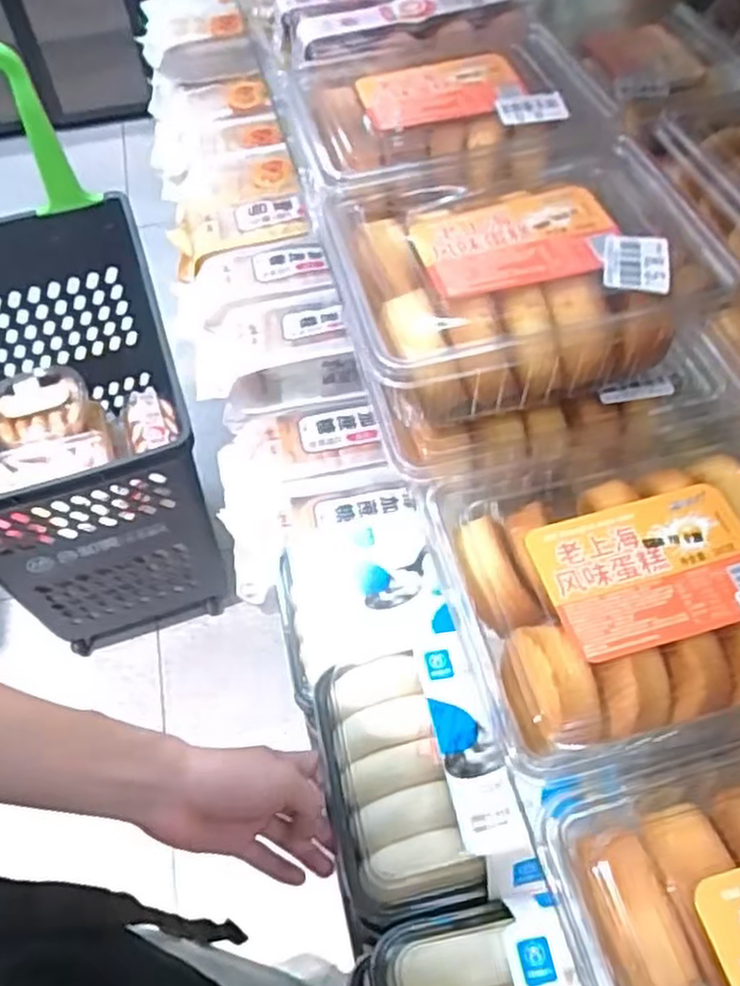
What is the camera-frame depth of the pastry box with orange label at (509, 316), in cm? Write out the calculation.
Edges: (356, 277), (681, 277)
True size parallel to the image plane ~ 17.7 cm
Apparent size = 681 - 356 = 325 px
Focal length ~ 740 px
Distance from the camera = focal length * true size / apparent size = 740 * 17.7 / 325 = 40.3 cm
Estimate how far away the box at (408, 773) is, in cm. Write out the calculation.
Edges: (330, 667), (414, 913)
True size parallel to the image plane ~ 15.8 cm
Apparent size = sqrt((414 - 330)**2 + (913 - 667)**2) = 260 px
Distance from the camera = focal length * true size / apparent size = 740 * 15.8 / 260 = 45.0 cm
